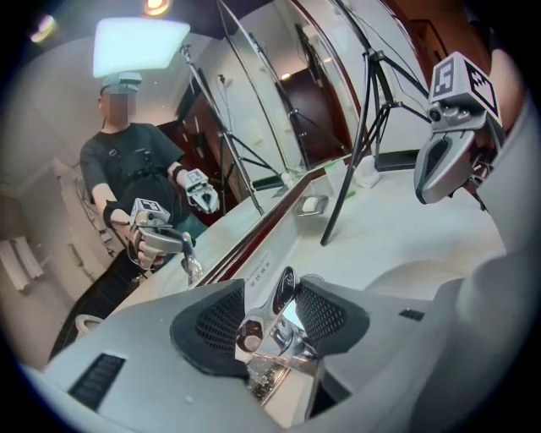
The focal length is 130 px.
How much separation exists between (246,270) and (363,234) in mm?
291

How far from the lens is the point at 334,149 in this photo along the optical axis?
2.002ft

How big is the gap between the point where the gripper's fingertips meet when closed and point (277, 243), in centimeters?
18.3

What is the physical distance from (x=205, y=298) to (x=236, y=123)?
989 mm

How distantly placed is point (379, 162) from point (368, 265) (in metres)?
0.528

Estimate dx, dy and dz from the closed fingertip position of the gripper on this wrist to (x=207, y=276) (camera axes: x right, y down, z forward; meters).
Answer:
(-0.100, 0.039, 0.059)

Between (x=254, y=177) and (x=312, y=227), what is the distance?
0.724 meters

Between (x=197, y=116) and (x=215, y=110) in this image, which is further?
(x=197, y=116)

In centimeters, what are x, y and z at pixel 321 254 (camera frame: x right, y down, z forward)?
(12.7, 9.6, 28.8)

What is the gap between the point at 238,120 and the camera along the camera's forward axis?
743 mm

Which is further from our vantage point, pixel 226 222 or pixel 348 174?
pixel 226 222

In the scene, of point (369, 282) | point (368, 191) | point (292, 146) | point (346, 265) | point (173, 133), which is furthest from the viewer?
point (173, 133)

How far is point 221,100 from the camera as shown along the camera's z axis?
71.1 cm

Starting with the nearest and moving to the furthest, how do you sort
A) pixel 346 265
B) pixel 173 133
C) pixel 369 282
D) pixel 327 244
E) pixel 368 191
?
pixel 369 282, pixel 346 265, pixel 327 244, pixel 368 191, pixel 173 133

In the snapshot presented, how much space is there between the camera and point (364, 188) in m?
0.453

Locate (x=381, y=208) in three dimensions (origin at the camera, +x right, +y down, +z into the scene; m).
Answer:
(0.350, -0.018, 0.322)

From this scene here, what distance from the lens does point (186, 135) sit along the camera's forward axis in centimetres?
125.2

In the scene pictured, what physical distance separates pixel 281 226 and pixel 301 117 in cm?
63.0

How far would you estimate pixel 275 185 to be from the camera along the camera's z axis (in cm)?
88.0

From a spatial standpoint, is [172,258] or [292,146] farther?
[292,146]

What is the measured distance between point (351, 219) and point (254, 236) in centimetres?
29.5

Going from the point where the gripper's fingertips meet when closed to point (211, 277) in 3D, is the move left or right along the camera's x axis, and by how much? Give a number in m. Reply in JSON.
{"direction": "left", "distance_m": 0.094}

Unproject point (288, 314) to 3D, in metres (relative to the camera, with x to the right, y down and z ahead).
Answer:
(0.035, 0.178, 0.192)

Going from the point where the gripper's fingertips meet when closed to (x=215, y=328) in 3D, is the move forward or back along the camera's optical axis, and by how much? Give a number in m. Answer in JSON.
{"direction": "back", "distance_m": 0.046}

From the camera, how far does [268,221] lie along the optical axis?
0.273 meters

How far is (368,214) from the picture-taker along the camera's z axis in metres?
0.329

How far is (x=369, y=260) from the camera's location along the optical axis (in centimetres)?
21.8
